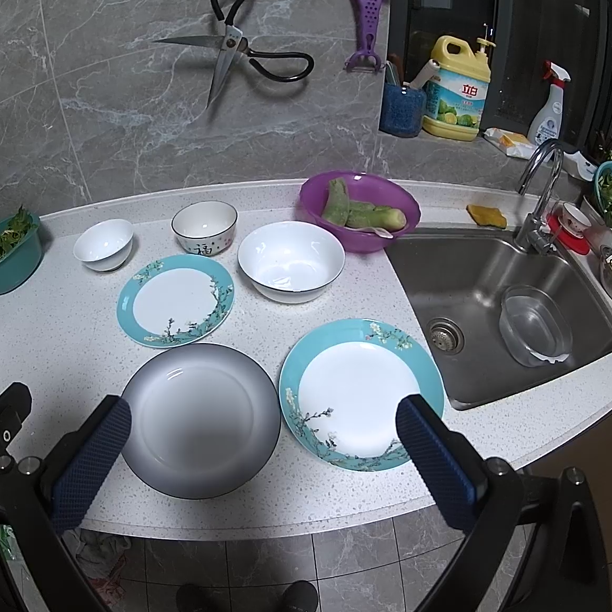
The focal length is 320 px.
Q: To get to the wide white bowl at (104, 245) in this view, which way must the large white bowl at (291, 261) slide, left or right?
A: left
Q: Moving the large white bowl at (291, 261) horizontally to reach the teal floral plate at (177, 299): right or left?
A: left
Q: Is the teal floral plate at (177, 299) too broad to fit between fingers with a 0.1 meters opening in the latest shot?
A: yes
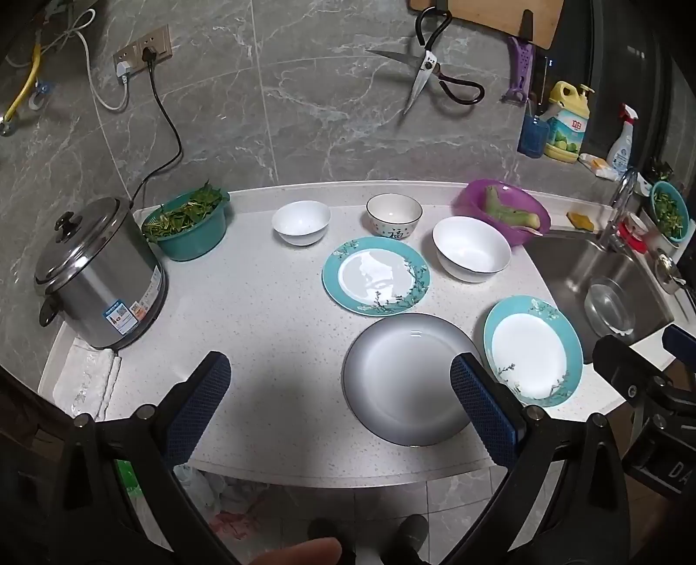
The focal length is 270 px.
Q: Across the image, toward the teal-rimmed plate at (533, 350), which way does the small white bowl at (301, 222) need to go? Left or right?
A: right
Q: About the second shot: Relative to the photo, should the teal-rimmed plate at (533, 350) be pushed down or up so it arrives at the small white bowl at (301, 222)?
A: up
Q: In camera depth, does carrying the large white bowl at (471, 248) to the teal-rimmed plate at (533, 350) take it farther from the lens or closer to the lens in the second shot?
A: closer
